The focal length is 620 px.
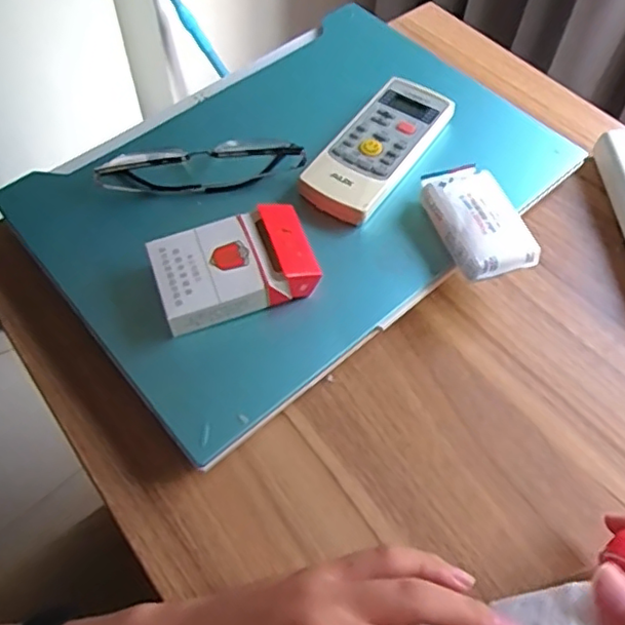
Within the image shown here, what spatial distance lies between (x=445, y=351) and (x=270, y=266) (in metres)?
0.126

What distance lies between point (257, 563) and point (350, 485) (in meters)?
0.066

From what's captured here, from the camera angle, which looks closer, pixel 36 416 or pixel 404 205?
pixel 404 205

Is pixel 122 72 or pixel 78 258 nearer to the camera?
pixel 78 258

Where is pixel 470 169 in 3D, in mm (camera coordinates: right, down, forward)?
(108, -98, 427)

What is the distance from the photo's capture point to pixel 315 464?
0.367 meters

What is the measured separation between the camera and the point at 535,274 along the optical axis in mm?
435

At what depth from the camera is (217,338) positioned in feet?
1.244

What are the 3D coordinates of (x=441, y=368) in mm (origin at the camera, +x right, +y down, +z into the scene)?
(81, 35, 399)

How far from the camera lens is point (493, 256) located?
382 mm

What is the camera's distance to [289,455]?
36.8 cm

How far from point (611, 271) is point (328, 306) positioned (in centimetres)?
20.4

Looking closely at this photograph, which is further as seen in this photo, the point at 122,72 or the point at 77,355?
the point at 122,72

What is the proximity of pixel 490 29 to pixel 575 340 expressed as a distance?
1113 millimetres

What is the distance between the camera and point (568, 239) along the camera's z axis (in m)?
0.453

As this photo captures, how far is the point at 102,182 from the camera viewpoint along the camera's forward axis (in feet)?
1.383

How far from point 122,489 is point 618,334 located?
324mm

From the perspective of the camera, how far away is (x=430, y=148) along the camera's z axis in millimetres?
461

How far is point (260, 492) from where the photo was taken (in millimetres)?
360

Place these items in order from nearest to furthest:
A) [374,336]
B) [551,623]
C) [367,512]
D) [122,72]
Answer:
[551,623] → [367,512] → [374,336] → [122,72]

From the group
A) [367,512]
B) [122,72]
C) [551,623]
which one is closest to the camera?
[551,623]

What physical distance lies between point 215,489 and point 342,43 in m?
0.384

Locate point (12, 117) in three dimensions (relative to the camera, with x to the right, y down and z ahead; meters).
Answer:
(-0.570, -0.371, 1.142)
